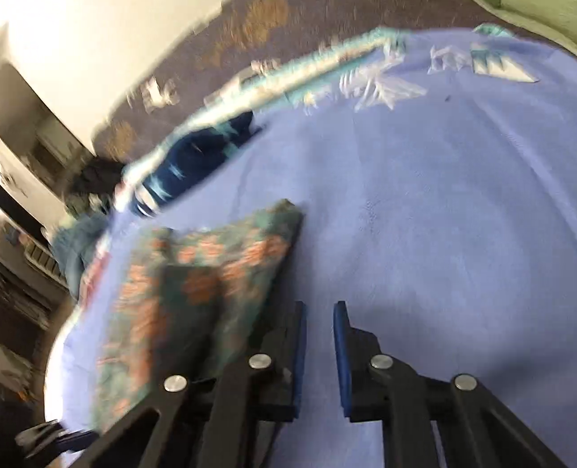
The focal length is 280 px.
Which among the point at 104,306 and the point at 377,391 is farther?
the point at 104,306

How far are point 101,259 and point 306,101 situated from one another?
730 millimetres

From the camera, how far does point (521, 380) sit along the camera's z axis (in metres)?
0.071

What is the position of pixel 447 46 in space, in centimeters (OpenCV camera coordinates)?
(21.3, -26.7, 26.9)

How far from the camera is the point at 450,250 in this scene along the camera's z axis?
129 millimetres

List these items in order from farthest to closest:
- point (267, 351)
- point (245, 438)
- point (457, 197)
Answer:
point (457, 197) > point (267, 351) > point (245, 438)

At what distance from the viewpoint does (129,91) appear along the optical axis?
1176 millimetres

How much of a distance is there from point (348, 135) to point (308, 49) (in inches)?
26.84

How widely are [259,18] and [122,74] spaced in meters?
0.895

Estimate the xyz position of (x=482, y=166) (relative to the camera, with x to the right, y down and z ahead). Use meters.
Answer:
(0.135, -0.049, 0.155)

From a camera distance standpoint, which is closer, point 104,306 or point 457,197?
point 457,197

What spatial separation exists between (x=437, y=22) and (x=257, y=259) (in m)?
0.821

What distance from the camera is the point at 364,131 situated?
244mm

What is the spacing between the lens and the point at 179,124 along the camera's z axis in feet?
3.484

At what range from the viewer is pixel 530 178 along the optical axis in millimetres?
130

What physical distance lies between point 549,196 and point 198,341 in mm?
243

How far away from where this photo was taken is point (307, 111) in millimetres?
341

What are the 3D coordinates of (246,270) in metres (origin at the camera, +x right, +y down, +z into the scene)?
(-0.028, 0.024, 0.177)

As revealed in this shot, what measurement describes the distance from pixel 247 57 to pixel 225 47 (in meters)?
0.144

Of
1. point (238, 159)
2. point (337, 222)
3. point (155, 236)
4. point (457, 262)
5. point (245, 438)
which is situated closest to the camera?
point (245, 438)

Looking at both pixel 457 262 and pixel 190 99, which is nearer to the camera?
pixel 457 262

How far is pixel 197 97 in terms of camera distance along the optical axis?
0.999 metres

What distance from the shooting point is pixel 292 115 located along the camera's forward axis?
14.28 inches
